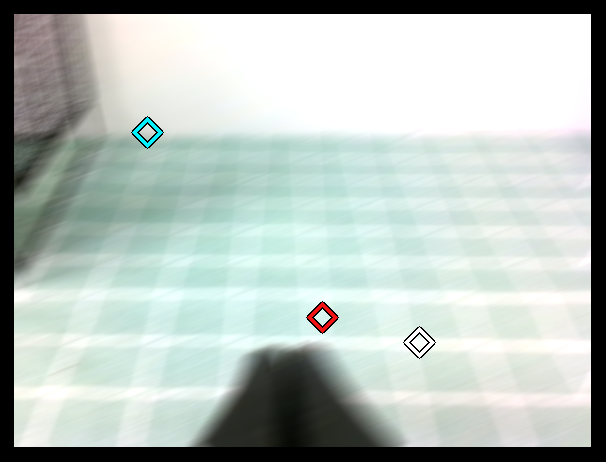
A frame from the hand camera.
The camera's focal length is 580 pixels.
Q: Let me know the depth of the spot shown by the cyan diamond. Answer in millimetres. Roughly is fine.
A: The depth is 581 millimeters.
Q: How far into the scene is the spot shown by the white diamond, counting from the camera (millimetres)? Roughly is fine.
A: About 348 millimeters from the camera.
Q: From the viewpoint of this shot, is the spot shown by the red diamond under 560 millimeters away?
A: yes
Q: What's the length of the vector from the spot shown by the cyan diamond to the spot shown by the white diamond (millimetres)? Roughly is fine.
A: About 364 millimeters, straight-line.
